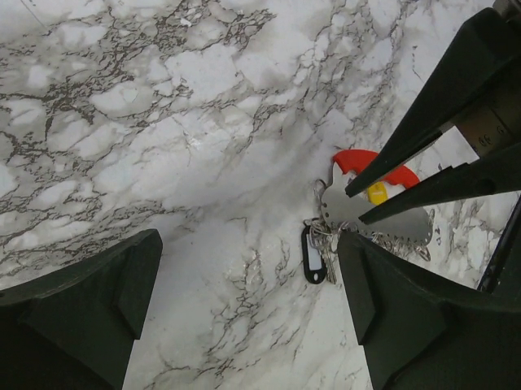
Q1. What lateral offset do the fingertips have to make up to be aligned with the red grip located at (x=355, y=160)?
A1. right by 0.09 metres

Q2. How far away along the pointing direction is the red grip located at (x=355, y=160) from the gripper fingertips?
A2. approx. 0.14 metres

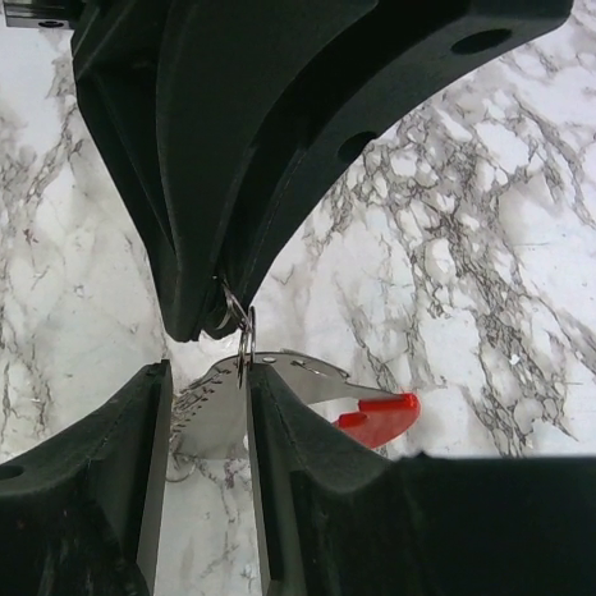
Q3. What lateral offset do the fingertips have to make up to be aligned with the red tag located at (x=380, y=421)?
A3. right by 0.06 metres

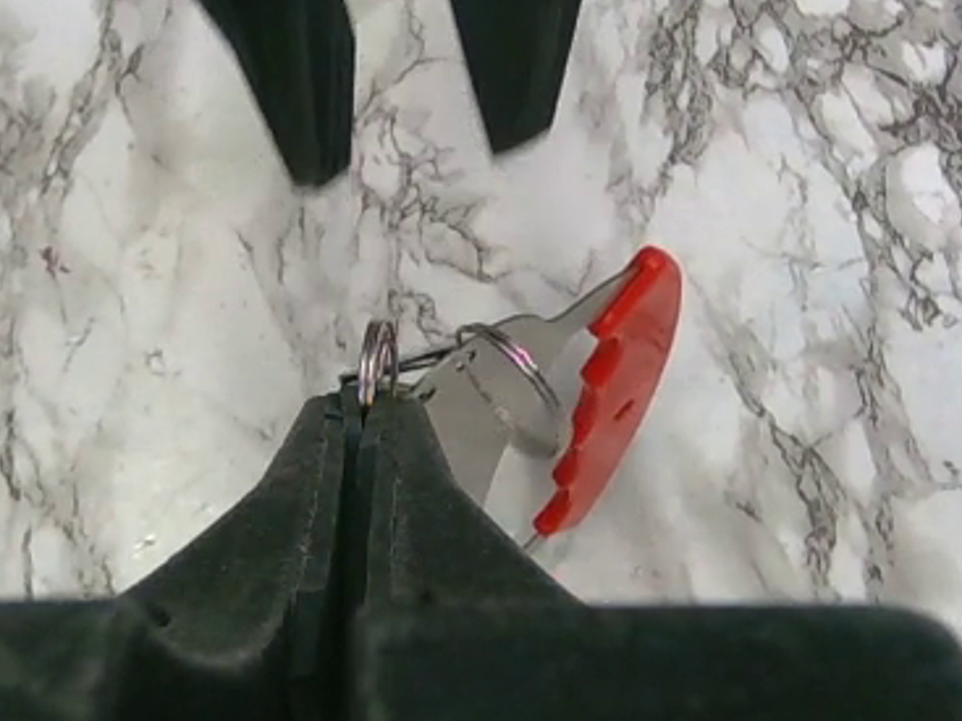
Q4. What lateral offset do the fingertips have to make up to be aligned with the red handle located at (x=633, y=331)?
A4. right by 0.05 metres

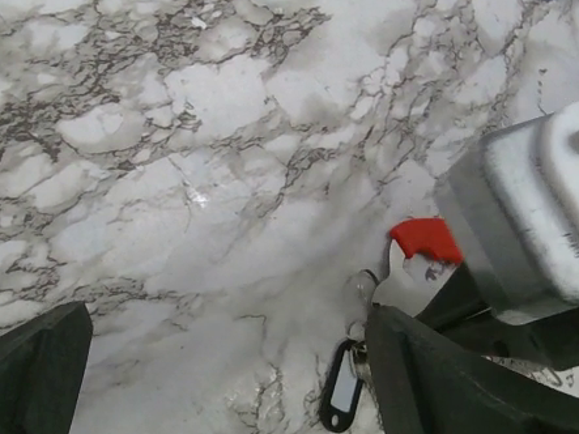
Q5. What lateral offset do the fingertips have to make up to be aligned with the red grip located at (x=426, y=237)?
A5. right by 0.11 metres

